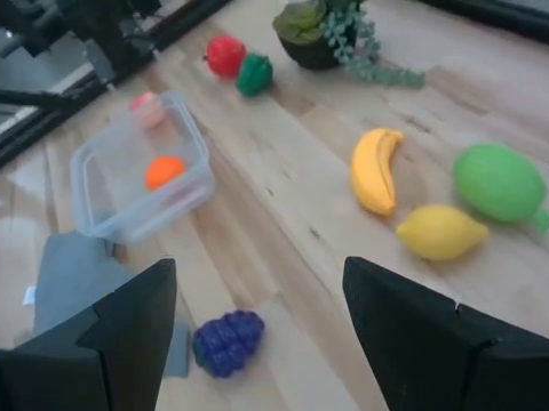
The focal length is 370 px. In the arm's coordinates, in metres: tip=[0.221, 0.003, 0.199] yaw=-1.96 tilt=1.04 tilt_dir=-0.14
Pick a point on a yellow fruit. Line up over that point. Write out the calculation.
Yellow fruit: pixel (438, 232)
Where the gripper would land: (355, 393)
Gap right in the image ≈ 0.085 m
Gap up in the image ≈ 0.099 m
Image right, in the arm's axes = (cos(yaw), sin(yaw)) = (cos(-1.96), sin(-1.96)) = (-0.379, -0.925)
Image up, in the arm's axes = (-sin(yaw), cos(yaw)) = (0.925, -0.379)
Move = gap right × image right + gap up × image up = 0.085 × (-0.379, -0.925) + 0.099 × (0.925, -0.379) = (0.059, -0.116) m
New position = tip + move = (0.221, 0.003) + (0.059, -0.116) = (0.280, -0.113) m
Length of the move = √(0.059² + (-0.116)²) = 0.130 m
Lined up before moving (within 0.02 m)? 0.130 ≥ 0.02, so no
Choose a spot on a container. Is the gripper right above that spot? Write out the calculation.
Container: pixel (124, 211)
Where the gripper would land: (355, 393)
Gap right in the image ≈ -0.193 m
Gap up in the image ≈ 0.175 m
Image right, in the arm's axes = (cos(yaw), sin(yaw)) = (cos(-1.96), sin(-1.96)) = (-0.379, -0.925)
Image up, in the arm's axes = (-sin(yaw), cos(yaw)) = (0.925, -0.379)
Move = gap right × image right + gap up × image up = -0.193 × (-0.379, -0.925) + 0.175 × (0.925, -0.379) = (0.235, 0.112) m
New position = tip + move = (0.221, 0.003) + (0.235, 0.112) = (0.456, 0.115) m
Length of the move = √(0.235² + 0.112²) = 0.260 m
Lined up (within 0.02 m)? 0.260 ≥ 0.02, so no
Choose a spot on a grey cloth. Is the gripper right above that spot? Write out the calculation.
Grey cloth: pixel (82, 273)
Where the gripper would land: (355, 393)
Gap right in the image ≈ -0.270 m
Gap up in the image ≈ 0.137 m
Image right, in the arm's axes = (cos(yaw), sin(yaw)) = (cos(-1.96), sin(-1.96)) = (-0.379, -0.925)
Image up, in the arm's axes = (-sin(yaw), cos(yaw)) = (0.925, -0.379)
Move = gap right × image right + gap up × image up = -0.270 × (-0.379, -0.925) + 0.137 × (0.925, -0.379) = (0.229, 0.198) m
New position = tip + move = (0.221, 0.003) + (0.229, 0.198) = (0.450, 0.201) m
Length of the move = √(0.229² + 0.198²) = 0.303 m
Lined up (within 0.02 m)? 0.303 ≥ 0.02, so no
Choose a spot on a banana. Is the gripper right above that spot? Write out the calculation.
Banana: pixel (373, 184)
Where the gripper would land: (355, 393)
Gap right in the image ≈ 0.052 m
Gap up in the image ≈ 0.162 m
Image right, in the arm's axes = (cos(yaw), sin(yaw)) = (cos(-1.96), sin(-1.96)) = (-0.379, -0.925)
Image up, in the arm's axes = (-sin(yaw), cos(yaw)) = (0.925, -0.379)
Move = gap right × image right + gap up × image up = 0.052 × (-0.379, -0.925) + 0.162 × (0.925, -0.379) = (0.130, -0.109) m
New position = tip + move = (0.221, 0.003) + (0.130, -0.109) = (0.351, -0.106) m
Length of the move = √(0.130² + (-0.109)²) = 0.170 m
Lined up (within 0.02 m)? 0.170 ≥ 0.02, so no
